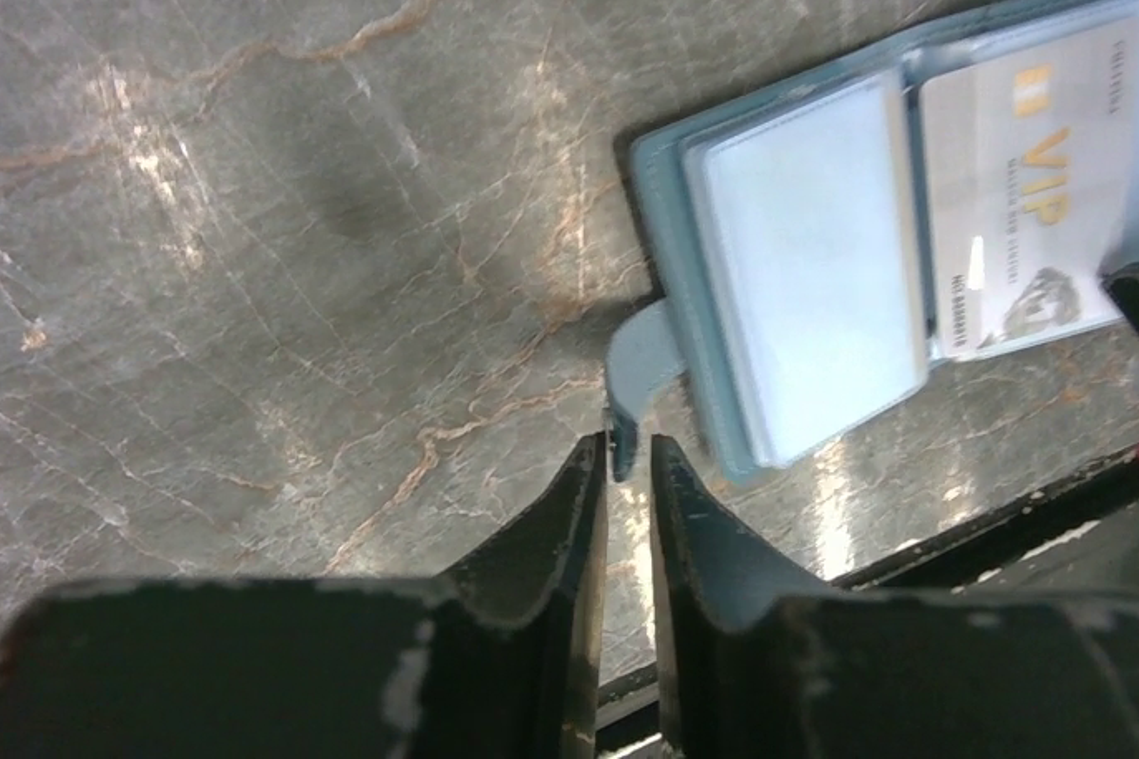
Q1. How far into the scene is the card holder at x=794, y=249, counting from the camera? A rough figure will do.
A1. 18 cm

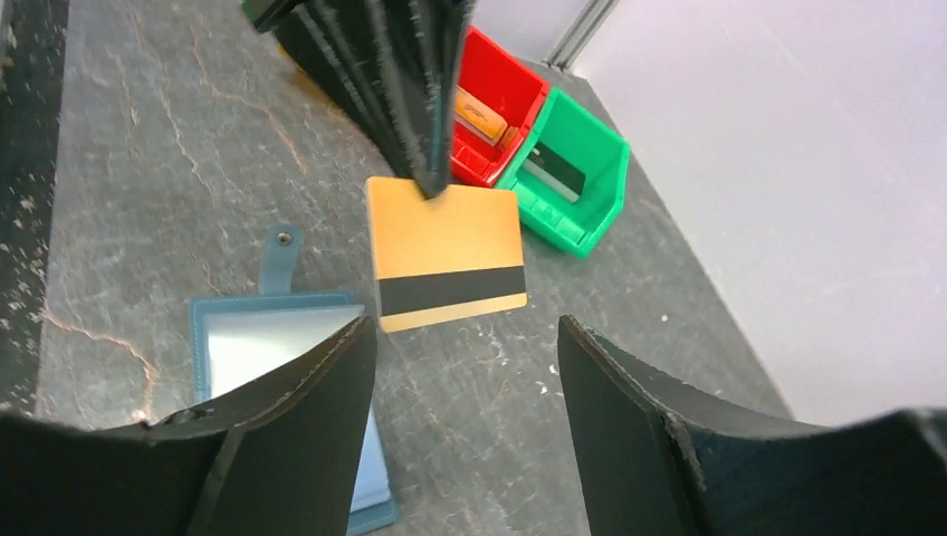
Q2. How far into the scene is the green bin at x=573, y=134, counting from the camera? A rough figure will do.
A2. 59 cm

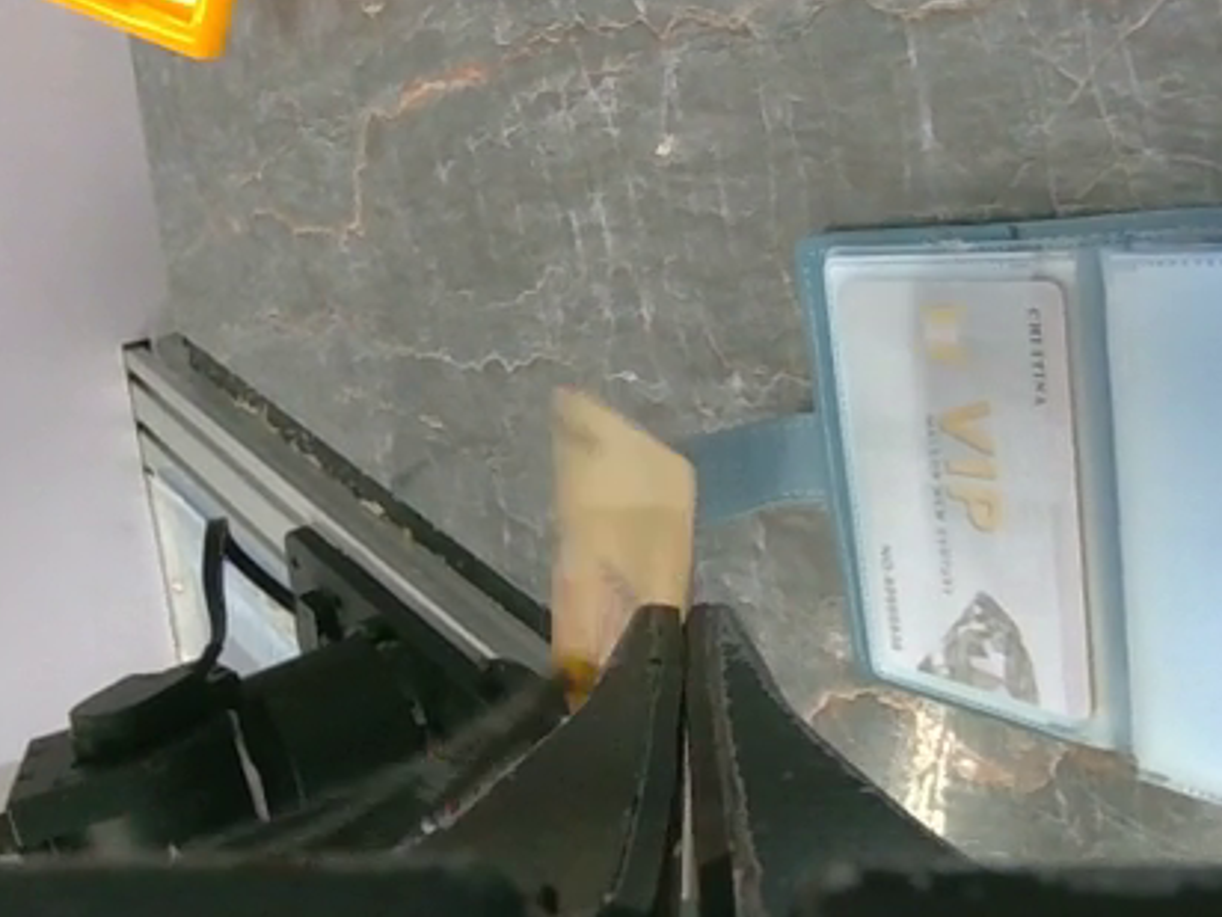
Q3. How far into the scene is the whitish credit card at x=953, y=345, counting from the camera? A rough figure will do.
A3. 24 cm

